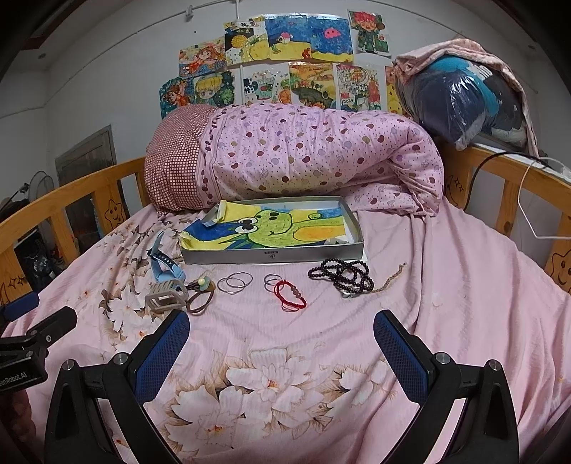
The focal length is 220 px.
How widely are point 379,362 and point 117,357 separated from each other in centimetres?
22.3

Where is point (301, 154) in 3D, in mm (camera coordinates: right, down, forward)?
(49, -237, 514)

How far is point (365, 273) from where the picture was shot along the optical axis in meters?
0.337

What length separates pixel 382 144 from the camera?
0.454 meters

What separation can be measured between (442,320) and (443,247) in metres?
0.201

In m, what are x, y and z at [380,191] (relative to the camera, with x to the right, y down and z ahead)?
(0.267, -0.155, 0.540)

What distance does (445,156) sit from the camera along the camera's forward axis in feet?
1.668

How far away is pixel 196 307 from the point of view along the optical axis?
0.299 meters

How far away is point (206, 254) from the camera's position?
1.291 ft

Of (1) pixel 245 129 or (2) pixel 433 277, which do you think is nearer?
(2) pixel 433 277

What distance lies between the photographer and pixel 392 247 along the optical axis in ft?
1.255

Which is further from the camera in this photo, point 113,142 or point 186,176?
point 113,142

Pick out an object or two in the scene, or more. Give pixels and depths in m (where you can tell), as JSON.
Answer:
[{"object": "black cable", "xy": [474, 175]}, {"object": "brown hair tie", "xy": [202, 298]}, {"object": "grey clip", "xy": [166, 296], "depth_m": 0.296}, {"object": "red cord bracelet", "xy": [291, 298]}, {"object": "shallow grey box", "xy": [275, 254], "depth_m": 0.382}, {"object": "blue watch", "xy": [166, 268]}]

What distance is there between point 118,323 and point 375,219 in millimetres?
581

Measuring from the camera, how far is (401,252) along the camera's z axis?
366mm

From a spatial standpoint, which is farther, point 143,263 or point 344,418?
point 143,263

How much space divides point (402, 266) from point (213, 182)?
1.630 ft

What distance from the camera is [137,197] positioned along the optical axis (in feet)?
4.413
